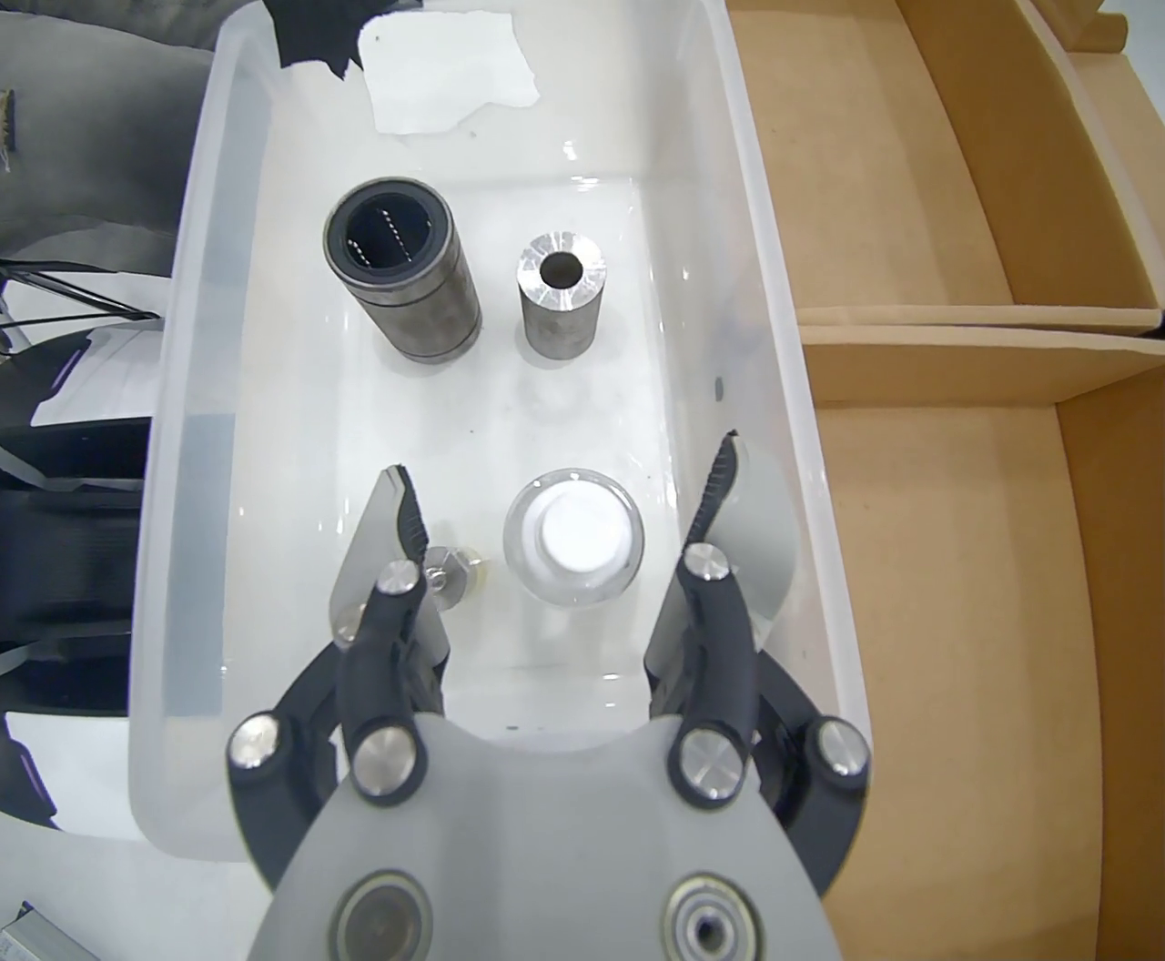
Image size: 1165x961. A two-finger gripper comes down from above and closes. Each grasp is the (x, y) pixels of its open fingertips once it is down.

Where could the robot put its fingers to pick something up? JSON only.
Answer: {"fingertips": [[336, 294], [490, 262]]}

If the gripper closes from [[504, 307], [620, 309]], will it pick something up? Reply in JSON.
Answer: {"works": true}

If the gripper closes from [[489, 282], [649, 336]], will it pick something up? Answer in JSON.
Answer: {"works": false, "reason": "blocked"}

